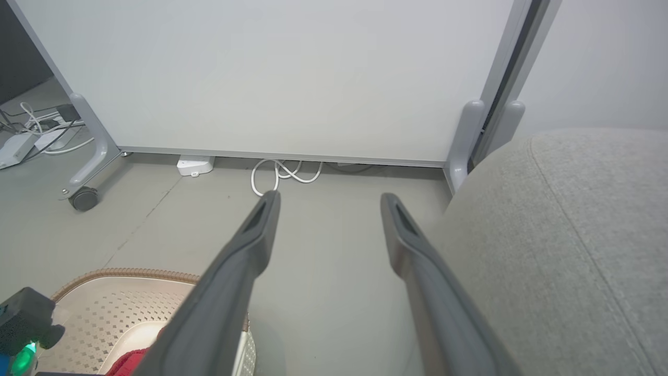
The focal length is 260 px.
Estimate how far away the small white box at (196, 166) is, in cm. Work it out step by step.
Actual span: about 9.8 cm
Opposite edges: (177, 165), (212, 167)
Apparent span = sqrt((212 - 177)^2 + (167 - 165)^2) = 35 px
Depth = focal length * actual span / apparent span = 260 * 9.8 / 35 = 72.8 cm
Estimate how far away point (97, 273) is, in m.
0.351
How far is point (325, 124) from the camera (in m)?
0.592
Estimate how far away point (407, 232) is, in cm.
8.3
